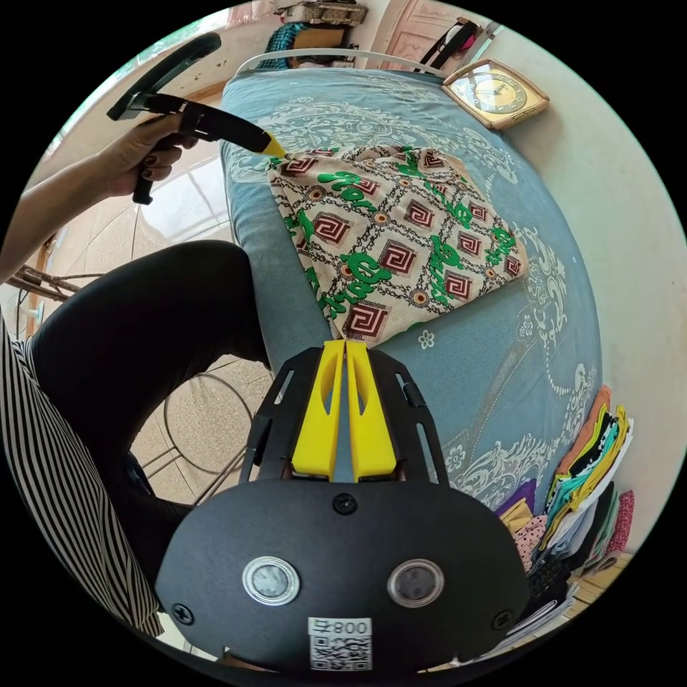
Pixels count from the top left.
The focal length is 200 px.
**Question:** Which of point (x=481, y=319) and point (x=298, y=306) is the camera farther from?
**Answer:** Point (x=481, y=319).

**Question:** Looking at this photo, what's the depth of the beige sweater @ (x=397, y=240)? No need to be exact.
**Answer:** 25 cm.

**Question:** How far into the scene is point (x=341, y=451), counting from the camera? No need to be exact.
**Answer:** 22 cm.

**Question:** Point (x=461, y=317) and the beige sweater @ (x=397, y=240): distance? No need to be exact.
**Answer:** 15 cm.

**Question:** Estimate the distance between the camera and point (x=325, y=324). No need to be exact.
**Answer:** 23 cm.

**Question:** How far away from the viewer does point (x=461, y=317) sit? No need to be exact.
**Answer:** 27 cm.

**Question:** what is distance between point (x=481, y=319) and point (x=325, y=324)
No need to be exact.
**Answer:** 25 cm.

